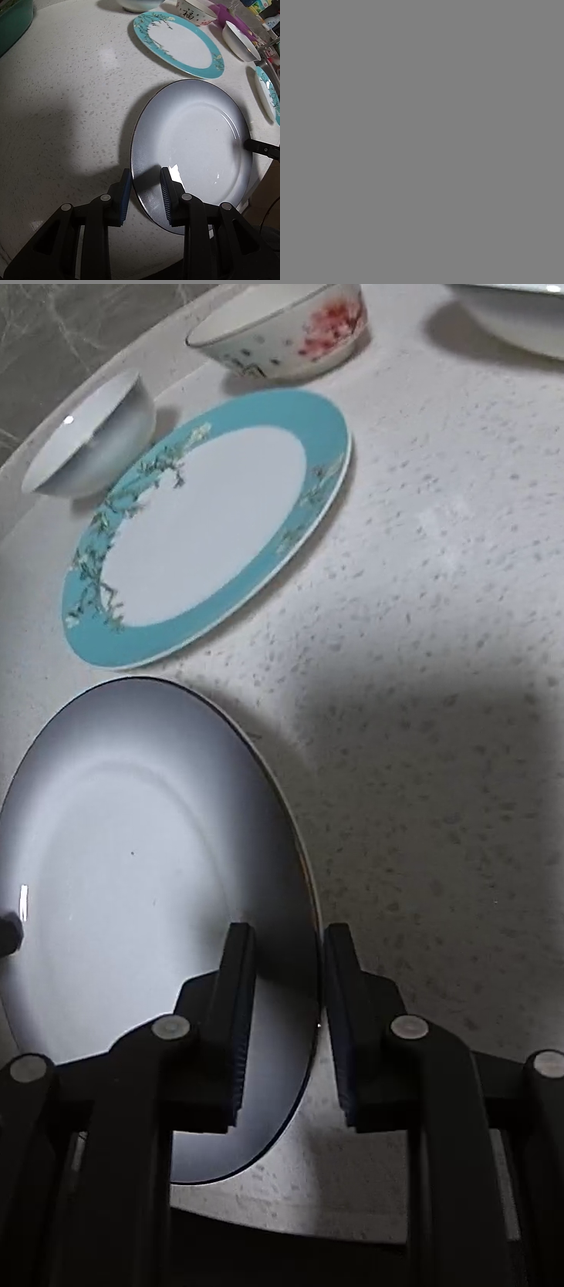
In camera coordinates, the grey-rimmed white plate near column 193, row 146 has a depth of 6 inches.
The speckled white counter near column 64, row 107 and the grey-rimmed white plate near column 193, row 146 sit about 6 inches from each other.
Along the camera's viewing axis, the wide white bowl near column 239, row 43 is 8 inches out.
